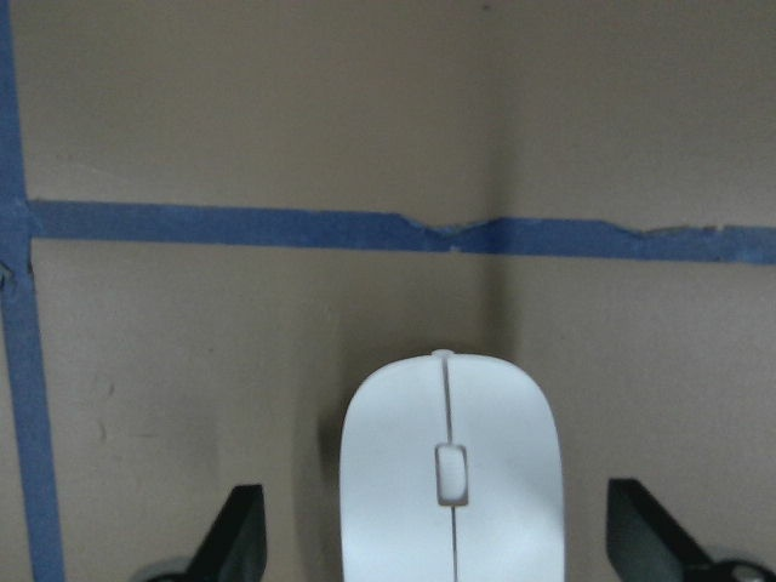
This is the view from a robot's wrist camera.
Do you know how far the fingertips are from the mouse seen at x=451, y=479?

My estimate: 2.3cm.

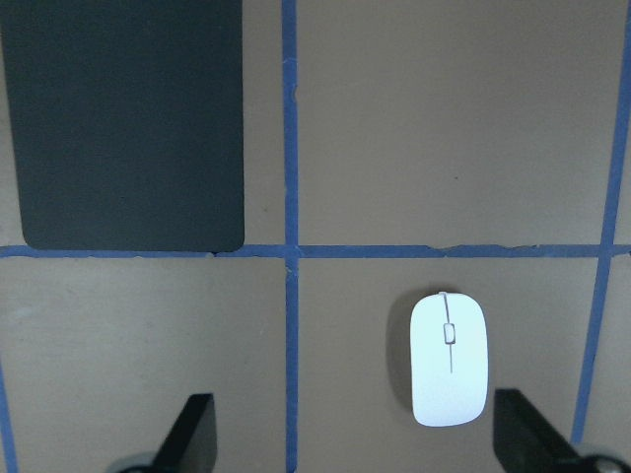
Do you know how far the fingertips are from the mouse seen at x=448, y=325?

My estimate: 19.8cm.

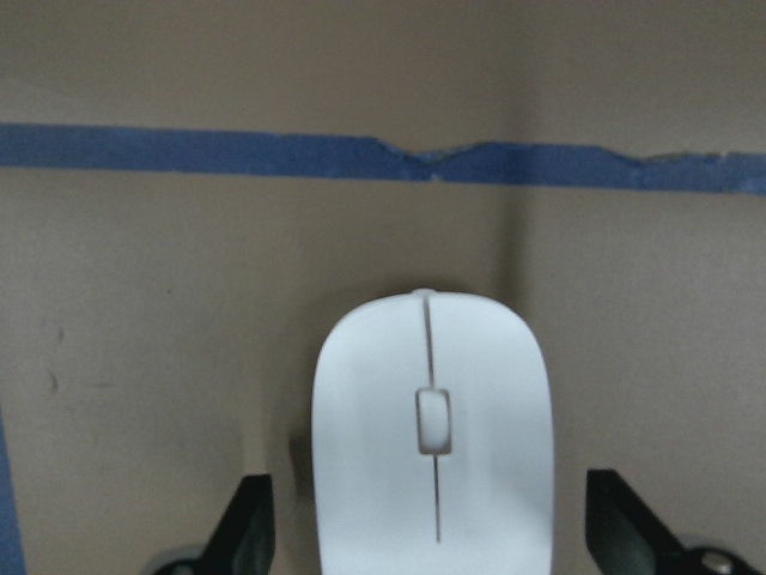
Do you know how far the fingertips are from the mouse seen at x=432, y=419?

My estimate: 4.2cm.

